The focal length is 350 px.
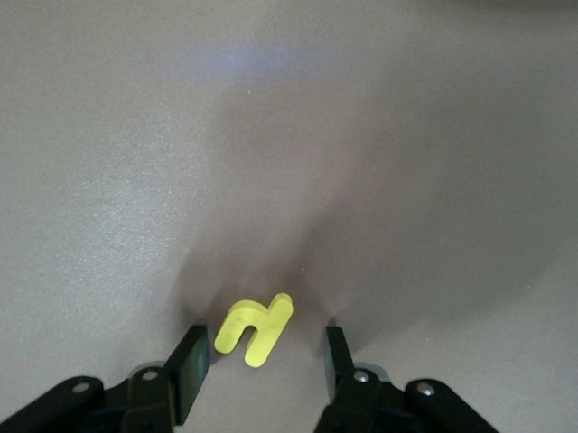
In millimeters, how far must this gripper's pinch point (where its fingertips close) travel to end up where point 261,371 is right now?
12

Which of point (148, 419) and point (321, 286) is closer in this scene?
point (148, 419)

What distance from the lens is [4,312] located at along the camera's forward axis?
0.151 metres

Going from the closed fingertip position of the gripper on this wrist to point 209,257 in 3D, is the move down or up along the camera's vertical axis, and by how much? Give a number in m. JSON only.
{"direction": "up", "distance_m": 0.043}

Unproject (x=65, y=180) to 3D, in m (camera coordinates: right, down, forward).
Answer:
(-0.091, -0.015, 0.140)

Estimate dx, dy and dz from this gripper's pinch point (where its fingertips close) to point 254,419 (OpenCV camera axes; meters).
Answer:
(-0.007, 0.036, 0.000)

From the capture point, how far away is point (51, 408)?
0.098 m

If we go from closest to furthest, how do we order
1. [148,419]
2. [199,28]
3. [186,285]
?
[148,419] → [199,28] → [186,285]

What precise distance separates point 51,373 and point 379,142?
6.95 inches

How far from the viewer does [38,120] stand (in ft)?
0.443

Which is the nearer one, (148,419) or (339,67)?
(148,419)

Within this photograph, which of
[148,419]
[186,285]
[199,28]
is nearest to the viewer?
[148,419]

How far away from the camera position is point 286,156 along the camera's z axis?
140 mm

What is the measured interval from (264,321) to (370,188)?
71 millimetres

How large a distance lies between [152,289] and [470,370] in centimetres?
15.0

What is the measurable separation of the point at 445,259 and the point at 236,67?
0.117 m

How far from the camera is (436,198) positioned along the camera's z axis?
145 mm

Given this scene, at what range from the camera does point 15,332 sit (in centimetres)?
15.3

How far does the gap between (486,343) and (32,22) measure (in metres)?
0.228

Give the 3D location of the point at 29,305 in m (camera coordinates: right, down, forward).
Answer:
(-0.114, 0.038, 0.150)

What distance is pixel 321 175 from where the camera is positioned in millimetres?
142

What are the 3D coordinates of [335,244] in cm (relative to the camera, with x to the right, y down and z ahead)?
(1.9, 1.1, 14.8)

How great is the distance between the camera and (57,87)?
0.133 m

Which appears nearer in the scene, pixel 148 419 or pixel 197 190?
pixel 148 419

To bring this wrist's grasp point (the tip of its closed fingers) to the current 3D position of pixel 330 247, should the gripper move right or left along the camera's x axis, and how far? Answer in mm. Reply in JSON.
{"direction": "right", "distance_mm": 28}

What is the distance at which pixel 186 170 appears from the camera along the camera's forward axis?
0.460 feet

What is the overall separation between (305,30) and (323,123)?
35mm
